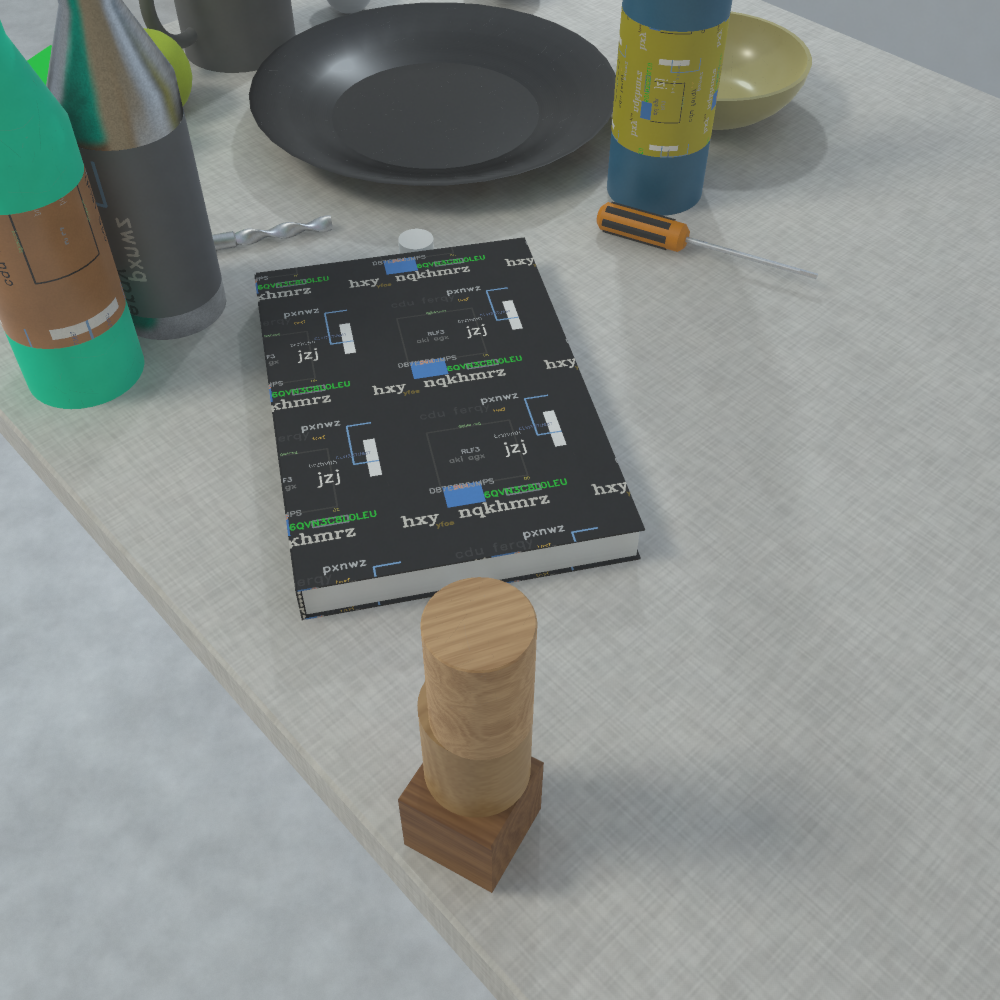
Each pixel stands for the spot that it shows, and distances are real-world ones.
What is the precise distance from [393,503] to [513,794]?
0.534ft

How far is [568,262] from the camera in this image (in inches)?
25.44

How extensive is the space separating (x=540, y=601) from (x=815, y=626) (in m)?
0.118

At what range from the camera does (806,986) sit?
0.374m

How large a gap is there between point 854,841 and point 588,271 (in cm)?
35.7

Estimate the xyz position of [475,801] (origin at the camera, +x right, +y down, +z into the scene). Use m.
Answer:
(-0.008, 0.100, 0.366)

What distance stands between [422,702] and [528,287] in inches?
11.91

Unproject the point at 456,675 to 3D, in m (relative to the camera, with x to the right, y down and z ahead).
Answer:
(-0.012, 0.049, 0.308)

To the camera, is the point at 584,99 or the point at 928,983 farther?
the point at 584,99

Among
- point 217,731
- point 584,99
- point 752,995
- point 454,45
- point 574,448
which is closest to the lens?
point 752,995

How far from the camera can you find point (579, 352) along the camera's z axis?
1.944ft

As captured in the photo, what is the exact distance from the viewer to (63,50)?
1.615 feet

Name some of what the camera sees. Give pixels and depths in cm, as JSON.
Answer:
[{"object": "plate", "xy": [433, 93], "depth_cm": 77.0}, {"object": "cylinder", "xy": [479, 666], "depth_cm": 30.6}]

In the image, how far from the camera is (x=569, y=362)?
55.5 centimetres

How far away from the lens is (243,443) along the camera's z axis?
0.546 metres

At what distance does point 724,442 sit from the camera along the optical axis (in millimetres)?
547

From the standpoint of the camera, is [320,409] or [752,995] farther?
[320,409]

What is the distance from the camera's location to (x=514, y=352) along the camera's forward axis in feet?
1.838
